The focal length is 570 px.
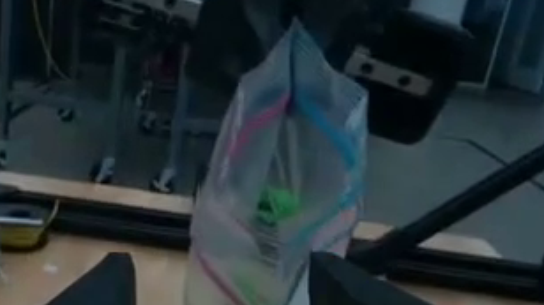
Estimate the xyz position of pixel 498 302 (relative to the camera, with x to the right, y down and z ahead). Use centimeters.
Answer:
(26.1, 17.6, 71.0)

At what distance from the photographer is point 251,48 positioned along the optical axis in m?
0.24

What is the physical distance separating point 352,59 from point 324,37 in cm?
3.2

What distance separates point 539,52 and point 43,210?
18.815 ft

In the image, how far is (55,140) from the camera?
3.26 m

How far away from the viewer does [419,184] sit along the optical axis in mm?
3522

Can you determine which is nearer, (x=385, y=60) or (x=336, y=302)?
(x=336, y=302)

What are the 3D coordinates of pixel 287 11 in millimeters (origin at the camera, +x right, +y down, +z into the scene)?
(6, -62, 259)

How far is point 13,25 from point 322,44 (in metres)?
2.82

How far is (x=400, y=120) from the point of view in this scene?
0.31 meters

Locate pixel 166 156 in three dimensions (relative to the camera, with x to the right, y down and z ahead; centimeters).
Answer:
(-61.3, 2.0, 327.8)

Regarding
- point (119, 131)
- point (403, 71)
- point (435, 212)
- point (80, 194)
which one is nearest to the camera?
point (403, 71)

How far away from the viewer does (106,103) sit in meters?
3.33

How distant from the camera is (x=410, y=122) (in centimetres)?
30.9

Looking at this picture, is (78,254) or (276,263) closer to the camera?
(276,263)

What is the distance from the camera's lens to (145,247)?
0.67 m

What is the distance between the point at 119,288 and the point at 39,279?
1.752 feet

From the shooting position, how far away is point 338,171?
18.5cm

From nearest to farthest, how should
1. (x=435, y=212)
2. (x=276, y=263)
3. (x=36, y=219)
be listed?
(x=276, y=263) → (x=36, y=219) → (x=435, y=212)

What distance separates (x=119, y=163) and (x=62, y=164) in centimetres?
31.0

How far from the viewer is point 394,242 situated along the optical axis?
701 mm

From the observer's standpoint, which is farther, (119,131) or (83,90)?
(83,90)

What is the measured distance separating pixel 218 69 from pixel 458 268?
0.57m
